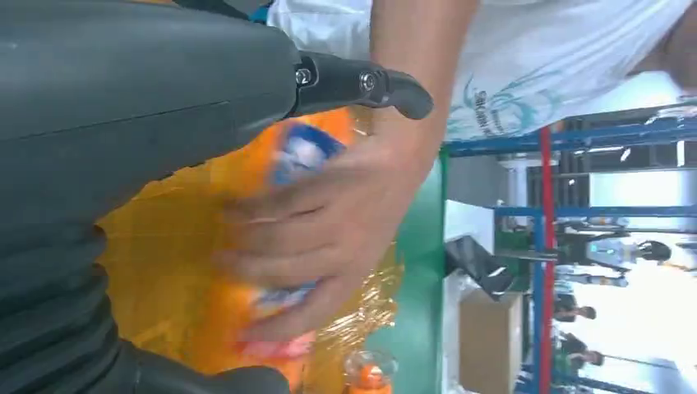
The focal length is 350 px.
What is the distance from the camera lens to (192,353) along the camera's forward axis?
10.05 inches

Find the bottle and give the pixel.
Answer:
(300, 152)

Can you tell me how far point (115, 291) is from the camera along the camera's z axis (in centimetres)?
21.5
